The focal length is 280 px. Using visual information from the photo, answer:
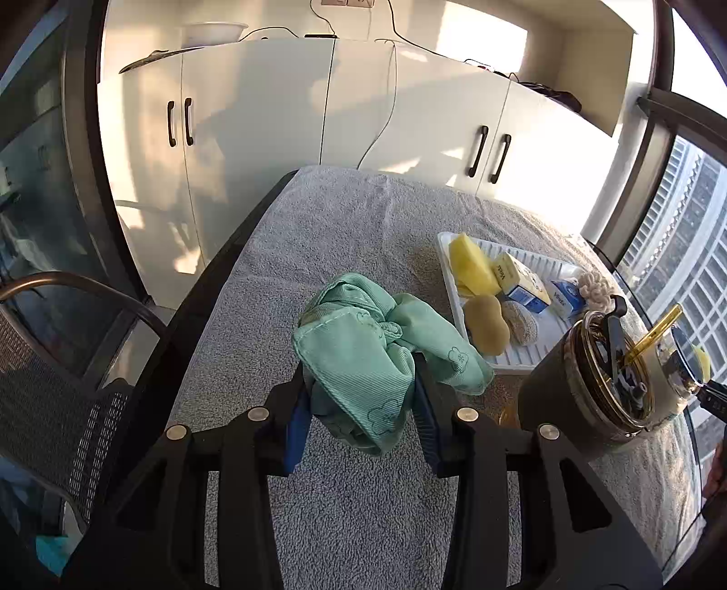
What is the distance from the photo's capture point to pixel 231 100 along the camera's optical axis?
1.615 ft

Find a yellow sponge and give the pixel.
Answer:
(470, 266)

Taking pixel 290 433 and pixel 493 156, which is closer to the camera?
pixel 290 433

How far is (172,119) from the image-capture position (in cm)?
50.4

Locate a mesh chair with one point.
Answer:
[59, 409]

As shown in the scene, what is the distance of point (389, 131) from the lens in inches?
21.34

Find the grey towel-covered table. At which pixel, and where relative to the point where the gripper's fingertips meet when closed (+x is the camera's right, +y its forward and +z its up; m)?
(318, 236), offset (-0.052, 0.209, 0.101)

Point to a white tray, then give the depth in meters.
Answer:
(448,291), 0.253 meters

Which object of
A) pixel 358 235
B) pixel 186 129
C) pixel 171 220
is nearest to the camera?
pixel 358 235

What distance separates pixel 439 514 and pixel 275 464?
14.3cm

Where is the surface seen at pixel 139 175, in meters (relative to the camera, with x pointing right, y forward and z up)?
(-0.682, 0.610, 0.355)

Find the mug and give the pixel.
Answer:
[677, 377]

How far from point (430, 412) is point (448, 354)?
38 millimetres

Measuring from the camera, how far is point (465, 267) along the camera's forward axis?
0.267 m

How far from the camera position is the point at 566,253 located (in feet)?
1.435

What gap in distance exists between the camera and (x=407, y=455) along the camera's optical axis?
166 millimetres

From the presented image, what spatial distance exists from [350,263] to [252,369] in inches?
6.28

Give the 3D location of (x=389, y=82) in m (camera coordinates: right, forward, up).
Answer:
(0.059, 0.465, 0.431)

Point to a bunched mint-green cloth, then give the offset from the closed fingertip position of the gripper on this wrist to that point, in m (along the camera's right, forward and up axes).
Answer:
(364, 359), offset (0.001, -0.042, 0.013)

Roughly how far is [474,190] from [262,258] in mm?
548

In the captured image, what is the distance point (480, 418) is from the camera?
0.236 ft

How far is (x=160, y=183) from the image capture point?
2.087 ft

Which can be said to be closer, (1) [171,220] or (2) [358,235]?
(2) [358,235]
